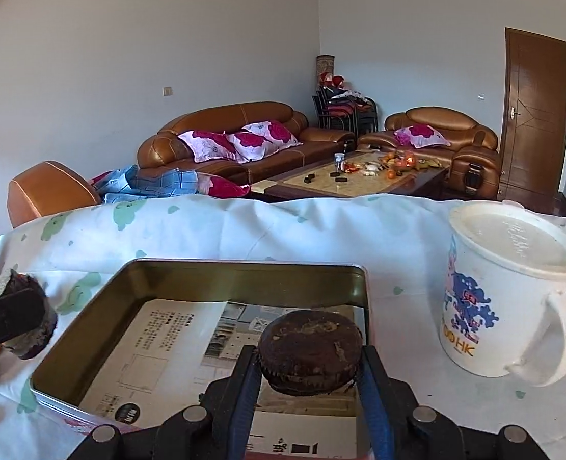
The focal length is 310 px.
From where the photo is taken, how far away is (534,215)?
17.5 centimetres

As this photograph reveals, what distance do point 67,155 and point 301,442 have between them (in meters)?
2.666

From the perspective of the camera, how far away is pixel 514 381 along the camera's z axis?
0.505 ft

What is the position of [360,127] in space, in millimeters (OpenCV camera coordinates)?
(962, -1332, 3792)

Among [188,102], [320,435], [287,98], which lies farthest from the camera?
[287,98]

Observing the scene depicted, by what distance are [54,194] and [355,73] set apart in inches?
159.93

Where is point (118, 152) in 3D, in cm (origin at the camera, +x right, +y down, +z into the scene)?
(-141.4, -70.4, 239.3)

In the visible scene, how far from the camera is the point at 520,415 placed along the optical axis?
128mm

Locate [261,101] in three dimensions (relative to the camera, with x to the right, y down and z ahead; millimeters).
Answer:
(-278, -1541, 3533)

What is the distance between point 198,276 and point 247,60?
11.876 feet

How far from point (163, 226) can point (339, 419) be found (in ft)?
0.825

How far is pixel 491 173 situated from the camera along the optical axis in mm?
2513

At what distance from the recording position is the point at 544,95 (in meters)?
2.571

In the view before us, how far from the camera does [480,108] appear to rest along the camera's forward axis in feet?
10.348

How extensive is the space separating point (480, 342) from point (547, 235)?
0.091 metres

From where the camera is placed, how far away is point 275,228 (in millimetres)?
294

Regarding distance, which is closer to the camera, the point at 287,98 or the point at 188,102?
the point at 188,102

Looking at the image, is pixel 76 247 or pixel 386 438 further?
pixel 76 247

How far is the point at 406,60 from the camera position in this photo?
3486mm

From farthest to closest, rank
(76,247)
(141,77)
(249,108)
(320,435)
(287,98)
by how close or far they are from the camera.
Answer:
(287,98)
(249,108)
(141,77)
(76,247)
(320,435)

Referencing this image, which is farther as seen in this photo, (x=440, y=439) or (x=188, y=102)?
(x=188, y=102)

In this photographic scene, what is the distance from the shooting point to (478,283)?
149 millimetres

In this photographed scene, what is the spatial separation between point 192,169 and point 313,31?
3262 millimetres
